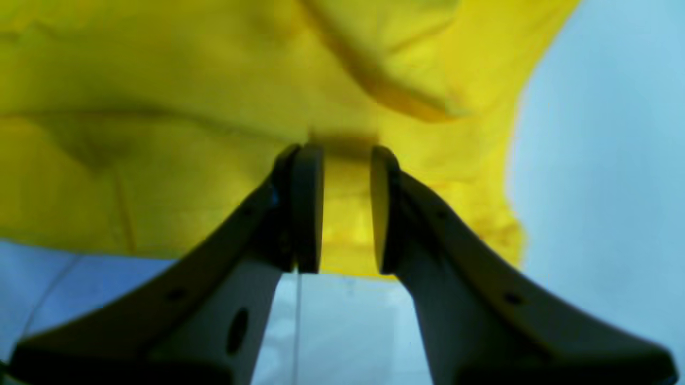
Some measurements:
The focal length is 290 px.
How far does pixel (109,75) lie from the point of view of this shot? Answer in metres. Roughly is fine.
~0.15 metres
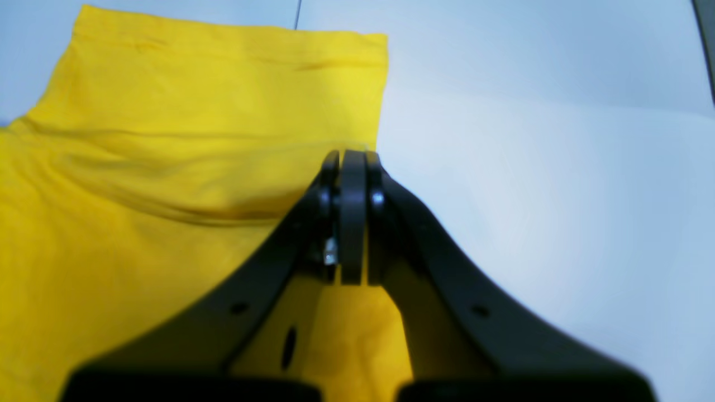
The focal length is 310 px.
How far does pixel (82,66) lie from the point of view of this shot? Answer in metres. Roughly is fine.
~0.19 metres
